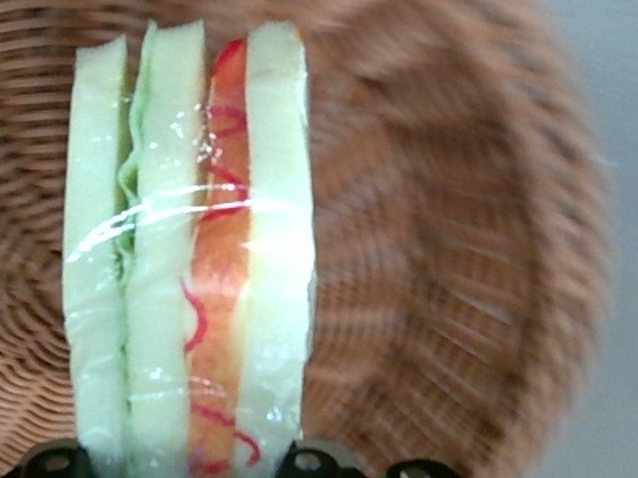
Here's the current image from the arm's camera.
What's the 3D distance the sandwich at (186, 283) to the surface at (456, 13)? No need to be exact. 83 mm.
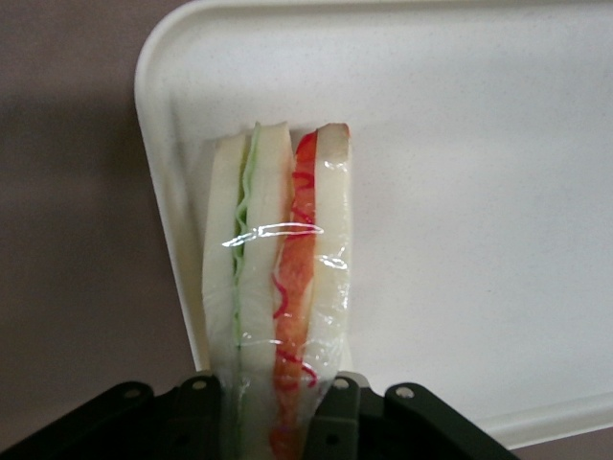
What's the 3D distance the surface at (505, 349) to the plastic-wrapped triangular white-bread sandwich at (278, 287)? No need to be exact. 186 mm.
